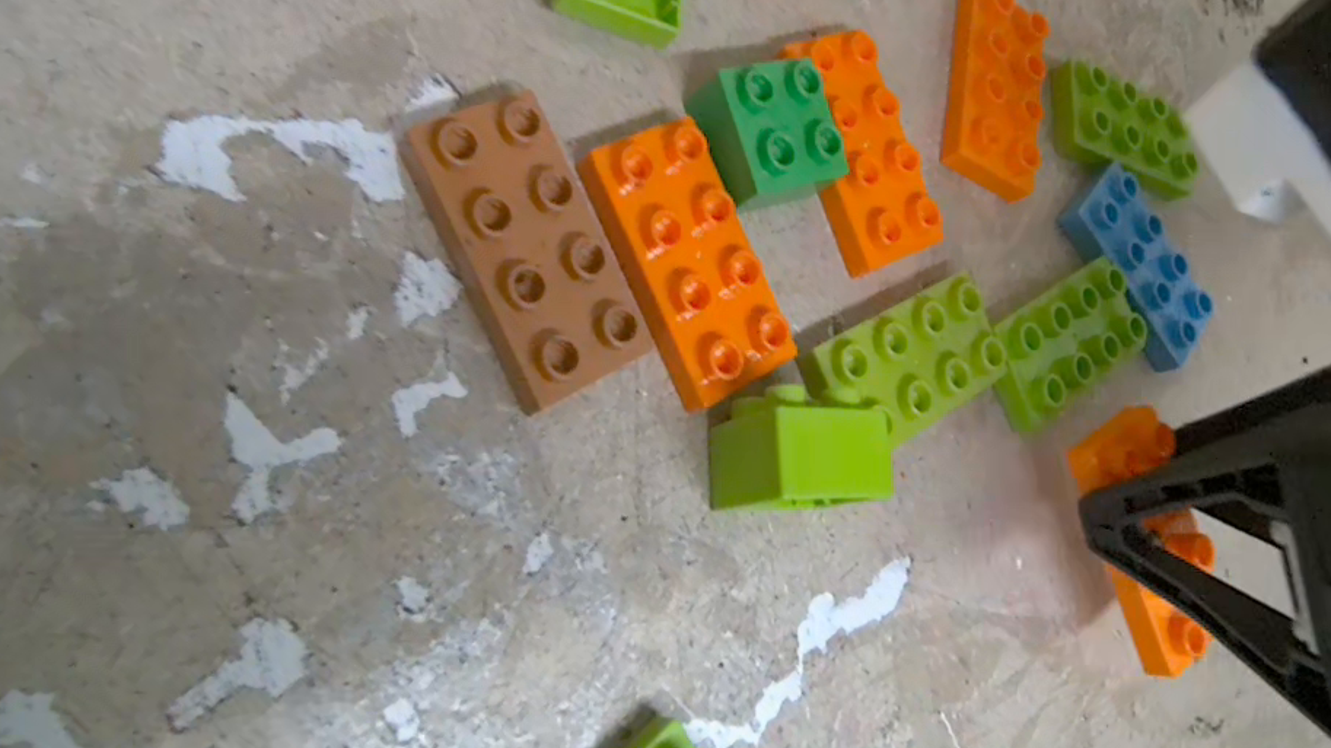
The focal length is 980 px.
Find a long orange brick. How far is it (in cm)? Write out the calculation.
Pixel: (693, 261)
Edges: (632, 134), (745, 385)
Size in the image = sqrt((745 - 632)^2 + (385 - 134)^2) = 275 px
True size: about 6.3 cm
Depth = focal length * true size / size in the image = 980 * 6.3 / 275 = 22.5 cm
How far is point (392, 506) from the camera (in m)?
0.199
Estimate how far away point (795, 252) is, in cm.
27.0
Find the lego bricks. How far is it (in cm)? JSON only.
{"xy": [907, 346], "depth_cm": 26.8}
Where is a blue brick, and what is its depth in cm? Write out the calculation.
Pixel: (1142, 267)
Edges: (1090, 190), (1194, 352)
Size in the image = sqrt((1194 - 1090)^2 + (352 - 190)^2) = 193 px
True size: about 6.8 cm
Depth = focal length * true size / size in the image = 980 * 6.8 / 193 = 34.5 cm
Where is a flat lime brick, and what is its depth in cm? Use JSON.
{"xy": [1070, 346], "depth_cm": 30.8}
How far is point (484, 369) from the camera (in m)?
0.217
